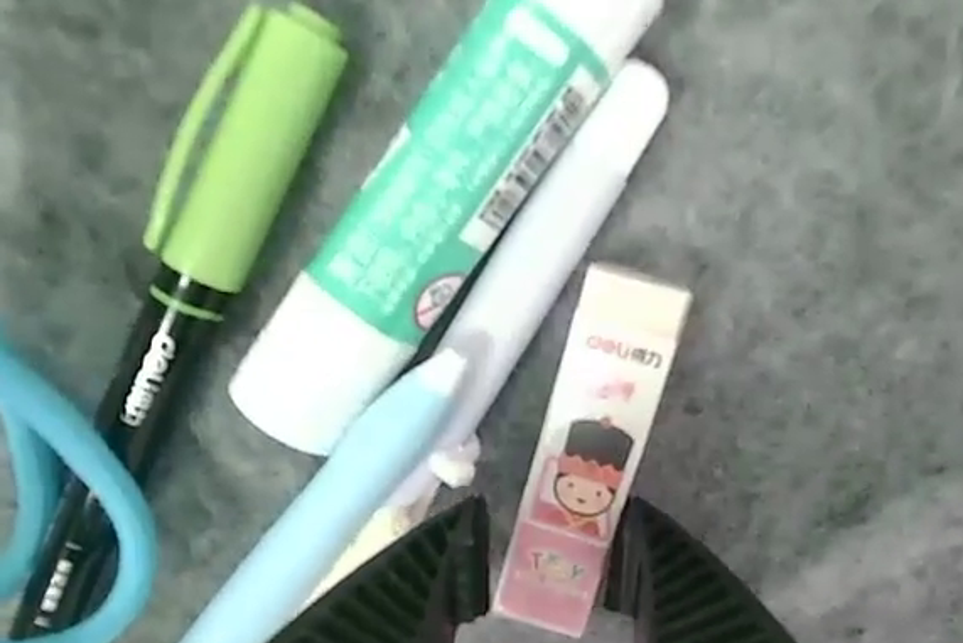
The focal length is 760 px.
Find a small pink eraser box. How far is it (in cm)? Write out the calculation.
Location: (606, 405)
Opposite edges: (535, 624), (641, 276)
Size in the image = √((641 - 535)² + (624 - 276)²) = 364 px
Real size ≈ 6.3 cm
Distance = focal length × real size / size in the image = 760 × 6.3 / 364 = 13.2 cm
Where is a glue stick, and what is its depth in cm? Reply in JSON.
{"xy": [457, 220], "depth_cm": 10.9}
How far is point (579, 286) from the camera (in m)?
0.126
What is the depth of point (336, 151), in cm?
12.0
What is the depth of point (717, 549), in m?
0.139
